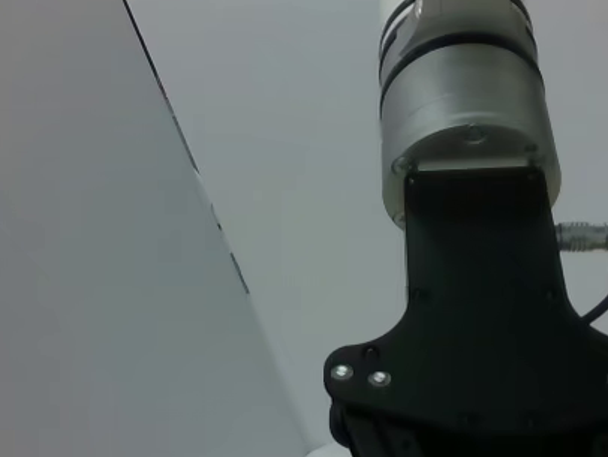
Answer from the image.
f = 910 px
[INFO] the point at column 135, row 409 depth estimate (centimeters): 66.4
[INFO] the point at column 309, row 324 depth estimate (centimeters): 84.7
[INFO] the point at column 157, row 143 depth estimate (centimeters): 82.5
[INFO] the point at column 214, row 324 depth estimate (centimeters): 79.8
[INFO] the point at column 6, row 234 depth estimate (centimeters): 61.3
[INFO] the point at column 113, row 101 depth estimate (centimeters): 78.6
